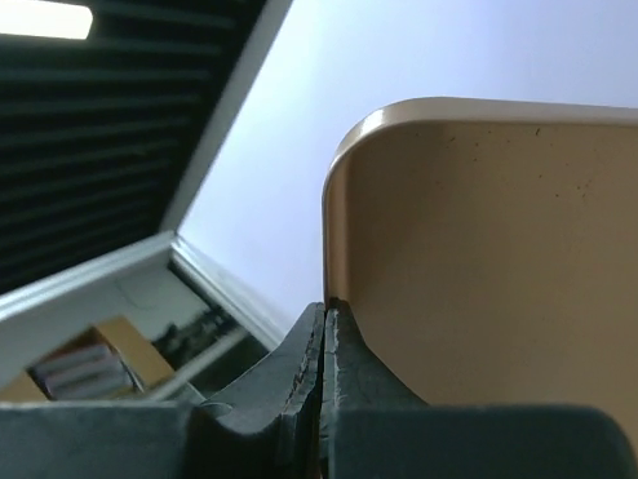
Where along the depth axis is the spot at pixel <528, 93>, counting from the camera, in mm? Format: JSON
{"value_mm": 636}
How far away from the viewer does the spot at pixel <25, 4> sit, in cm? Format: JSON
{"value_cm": 134.0}
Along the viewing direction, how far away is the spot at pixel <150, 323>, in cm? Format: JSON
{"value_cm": 229.8}
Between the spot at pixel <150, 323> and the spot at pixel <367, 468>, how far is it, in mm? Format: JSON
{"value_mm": 2414}
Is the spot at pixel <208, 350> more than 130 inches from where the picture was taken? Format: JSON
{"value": false}
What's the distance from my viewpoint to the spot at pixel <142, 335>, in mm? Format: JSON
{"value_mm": 2004}
